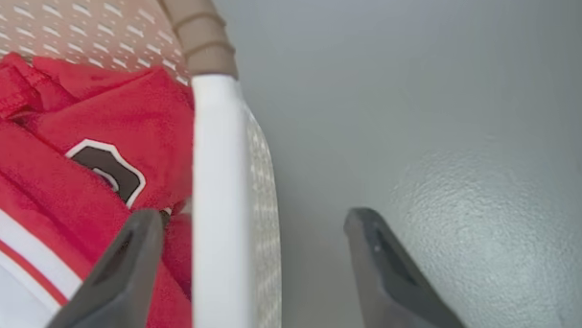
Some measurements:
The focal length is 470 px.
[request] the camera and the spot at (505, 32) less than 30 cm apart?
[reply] Yes.
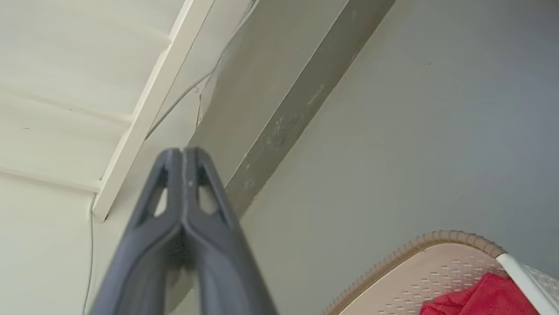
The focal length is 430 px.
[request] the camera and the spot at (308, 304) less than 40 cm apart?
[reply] No.
